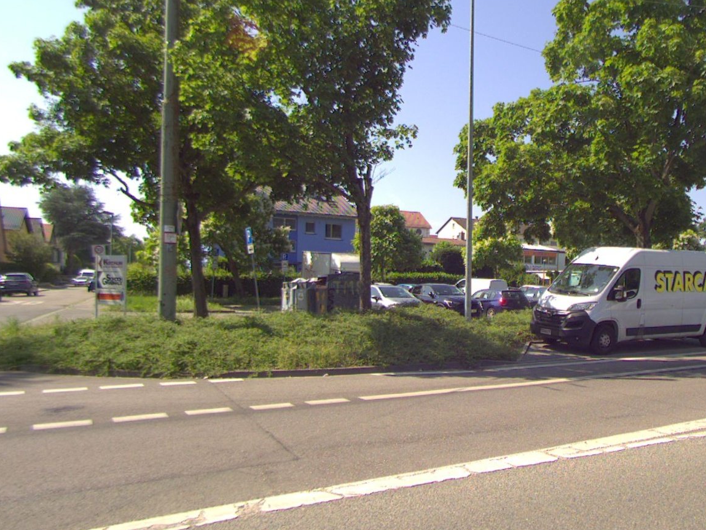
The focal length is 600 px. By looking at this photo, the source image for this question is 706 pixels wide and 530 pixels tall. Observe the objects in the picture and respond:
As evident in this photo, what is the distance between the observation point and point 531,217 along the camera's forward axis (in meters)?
24.6

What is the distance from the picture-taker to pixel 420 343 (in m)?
12.0

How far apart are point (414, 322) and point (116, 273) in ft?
27.1

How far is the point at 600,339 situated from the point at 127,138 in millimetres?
15757

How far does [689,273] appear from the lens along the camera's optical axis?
47.3ft

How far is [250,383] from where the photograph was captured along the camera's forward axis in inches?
341

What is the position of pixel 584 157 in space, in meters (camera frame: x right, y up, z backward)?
(8.12, 3.63, -20.37)

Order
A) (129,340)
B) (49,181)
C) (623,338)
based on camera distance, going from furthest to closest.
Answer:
1. (49,181)
2. (623,338)
3. (129,340)

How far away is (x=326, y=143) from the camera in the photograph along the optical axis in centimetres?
1361

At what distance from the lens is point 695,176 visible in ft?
69.3

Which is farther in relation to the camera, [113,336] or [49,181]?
[49,181]

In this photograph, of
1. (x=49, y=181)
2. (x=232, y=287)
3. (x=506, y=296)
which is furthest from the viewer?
(x=232, y=287)

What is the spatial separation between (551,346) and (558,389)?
6029 mm

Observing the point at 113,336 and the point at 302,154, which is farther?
the point at 302,154

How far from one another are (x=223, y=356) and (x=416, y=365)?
11.0ft

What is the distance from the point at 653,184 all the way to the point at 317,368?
11210 mm

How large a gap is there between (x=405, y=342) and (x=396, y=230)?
29.3m

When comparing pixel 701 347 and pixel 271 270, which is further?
pixel 271 270

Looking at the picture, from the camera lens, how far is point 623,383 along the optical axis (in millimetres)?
8341

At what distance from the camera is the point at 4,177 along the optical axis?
719 inches

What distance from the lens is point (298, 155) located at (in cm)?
1269

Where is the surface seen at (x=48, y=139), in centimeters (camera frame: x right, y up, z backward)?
(-771, 308, -1708)

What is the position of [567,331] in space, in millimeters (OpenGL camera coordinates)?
(4915, -1466, -13317)
